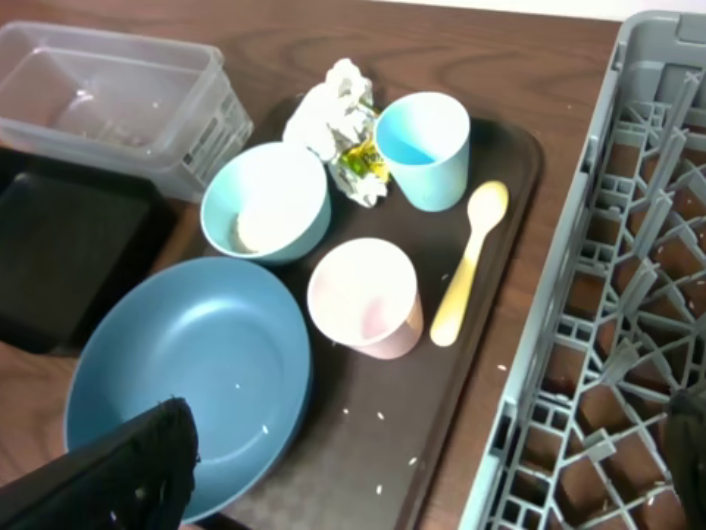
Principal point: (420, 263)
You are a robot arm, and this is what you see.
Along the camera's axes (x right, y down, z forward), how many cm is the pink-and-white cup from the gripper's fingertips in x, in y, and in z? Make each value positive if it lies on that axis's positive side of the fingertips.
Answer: [-4.6, 0.2, 29.9]
